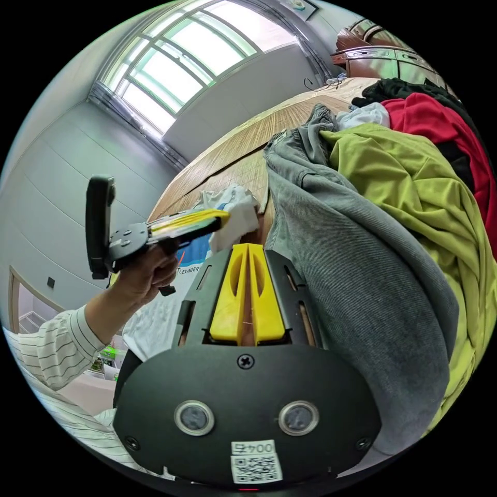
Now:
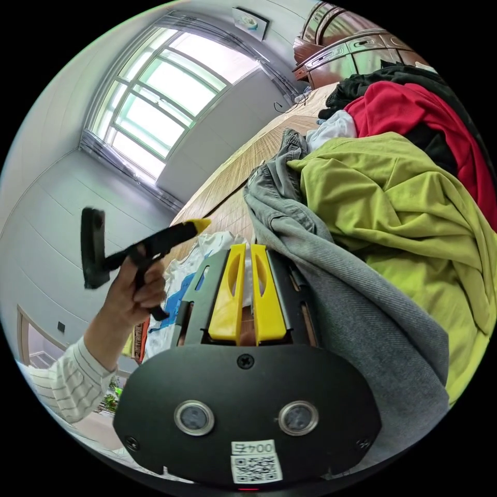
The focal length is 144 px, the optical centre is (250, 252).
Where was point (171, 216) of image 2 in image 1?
[173, 173]
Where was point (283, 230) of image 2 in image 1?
[320, 184]
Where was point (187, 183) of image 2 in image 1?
[195, 141]
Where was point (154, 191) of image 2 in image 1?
[159, 145]
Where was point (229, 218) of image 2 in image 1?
[239, 179]
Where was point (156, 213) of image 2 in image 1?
[158, 168]
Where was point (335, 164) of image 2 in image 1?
[372, 143]
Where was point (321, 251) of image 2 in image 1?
[363, 206]
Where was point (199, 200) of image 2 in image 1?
[206, 159]
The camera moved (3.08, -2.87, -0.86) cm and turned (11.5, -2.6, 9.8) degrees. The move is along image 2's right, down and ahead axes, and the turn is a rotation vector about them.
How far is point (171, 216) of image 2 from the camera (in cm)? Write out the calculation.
Same point in image 1: (173, 173)
Lens distortion: too large to triangulate
Depth ≈ 253.1 cm
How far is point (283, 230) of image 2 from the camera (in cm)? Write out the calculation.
Same point in image 1: (320, 184)
Lens distortion: too large to triangulate
Depth ≈ 13.6 cm
